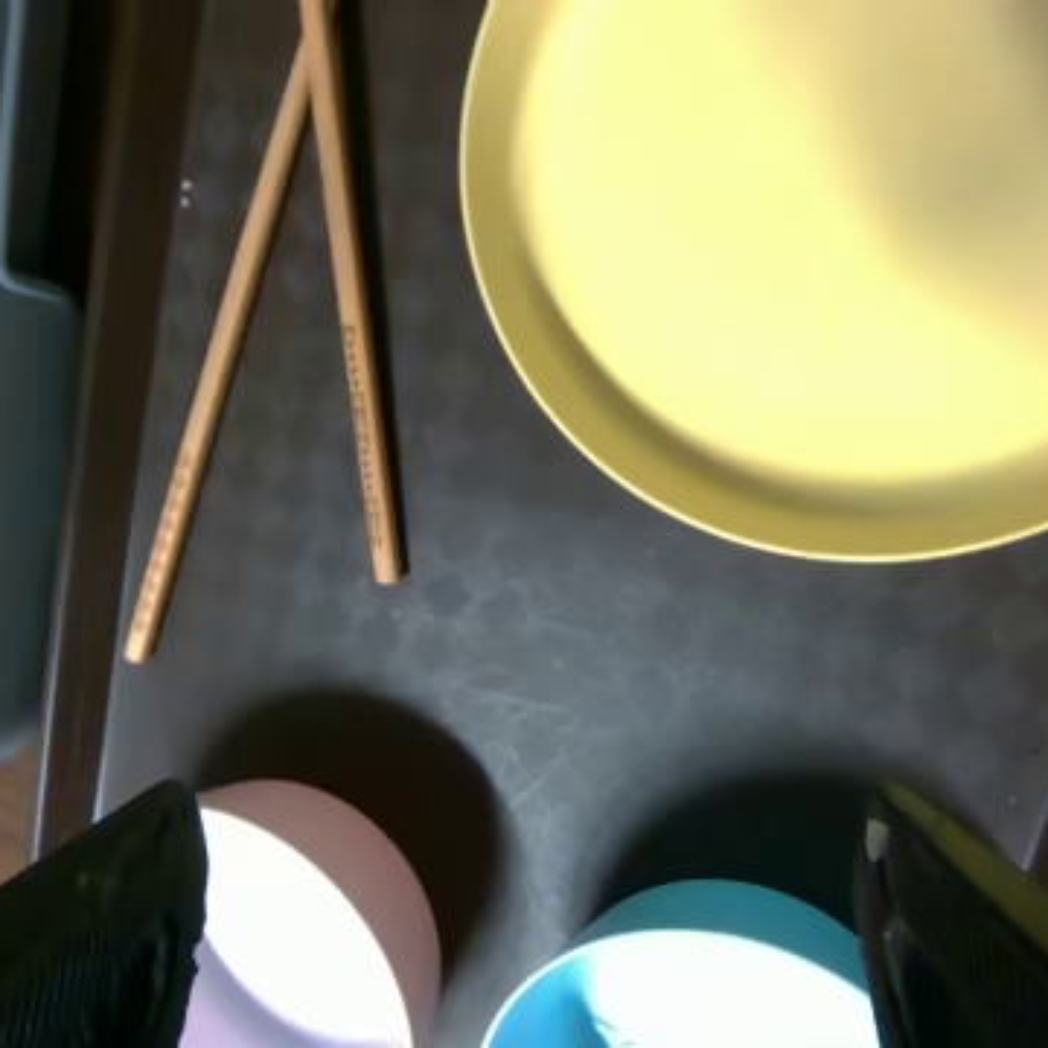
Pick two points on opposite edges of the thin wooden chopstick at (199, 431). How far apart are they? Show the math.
True size: about 18.7 cm
Edge pixels: (134, 662), (305, 63)
Size in the image = sqrt((305 - 134)^2 + (662 - 63)^2) = 623 px
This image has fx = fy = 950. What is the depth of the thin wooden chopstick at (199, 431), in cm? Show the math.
Distance = focal length * true size / size in the image = 950 * 18.7 / 623 = 28.5 cm
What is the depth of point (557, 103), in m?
0.235
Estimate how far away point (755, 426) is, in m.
0.233
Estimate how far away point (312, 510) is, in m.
0.278
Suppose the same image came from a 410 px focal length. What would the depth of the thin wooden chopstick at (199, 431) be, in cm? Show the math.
Distance = focal length * true size / size in the image = 410 * 18.7 / 623 = 12.3 cm
